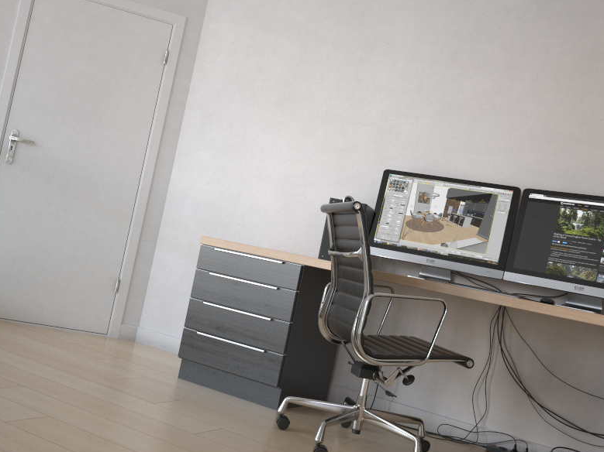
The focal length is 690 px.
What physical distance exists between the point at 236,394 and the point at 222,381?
0.10 metres

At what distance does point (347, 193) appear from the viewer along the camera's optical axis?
3.87 meters

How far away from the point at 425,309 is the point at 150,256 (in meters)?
1.91

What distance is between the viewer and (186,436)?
256 cm

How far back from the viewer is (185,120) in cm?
455

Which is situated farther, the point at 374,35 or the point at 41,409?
the point at 374,35

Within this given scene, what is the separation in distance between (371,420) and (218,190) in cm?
201

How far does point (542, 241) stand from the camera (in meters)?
3.17

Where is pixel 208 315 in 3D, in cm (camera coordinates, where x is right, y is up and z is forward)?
(-47, -45, 350)

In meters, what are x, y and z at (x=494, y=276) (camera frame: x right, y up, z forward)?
(0.92, -0.24, 3.25)

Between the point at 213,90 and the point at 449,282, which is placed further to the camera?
the point at 213,90

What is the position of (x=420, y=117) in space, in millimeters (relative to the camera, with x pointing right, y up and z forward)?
(645, 592, 3718)

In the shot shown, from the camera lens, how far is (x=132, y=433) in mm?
2491

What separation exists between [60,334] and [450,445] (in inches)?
94.6

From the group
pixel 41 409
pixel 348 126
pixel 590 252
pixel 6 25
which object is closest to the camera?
pixel 41 409

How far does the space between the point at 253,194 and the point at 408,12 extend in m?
1.39

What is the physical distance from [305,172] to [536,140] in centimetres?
133

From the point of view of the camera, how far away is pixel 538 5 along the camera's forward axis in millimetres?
3480

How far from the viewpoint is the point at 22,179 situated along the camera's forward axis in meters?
4.33

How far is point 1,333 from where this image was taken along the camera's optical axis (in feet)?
12.8

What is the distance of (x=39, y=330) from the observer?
4.20 meters

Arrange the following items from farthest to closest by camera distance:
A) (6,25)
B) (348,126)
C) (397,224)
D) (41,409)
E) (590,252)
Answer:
(6,25) > (348,126) > (397,224) > (590,252) > (41,409)

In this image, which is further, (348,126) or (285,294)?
(348,126)
